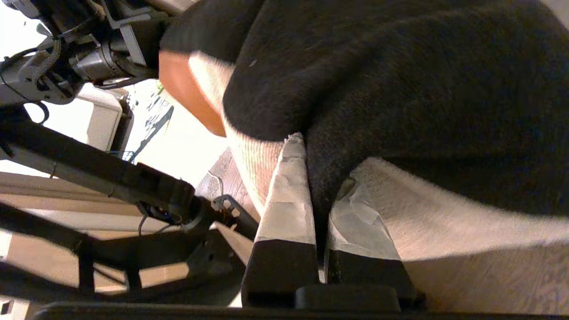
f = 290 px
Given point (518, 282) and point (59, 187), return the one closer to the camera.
point (518, 282)
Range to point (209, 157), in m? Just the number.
1.764
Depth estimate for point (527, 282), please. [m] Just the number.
0.597
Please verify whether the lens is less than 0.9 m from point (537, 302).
yes
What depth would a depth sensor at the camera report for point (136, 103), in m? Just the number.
3.083
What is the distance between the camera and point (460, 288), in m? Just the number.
0.679
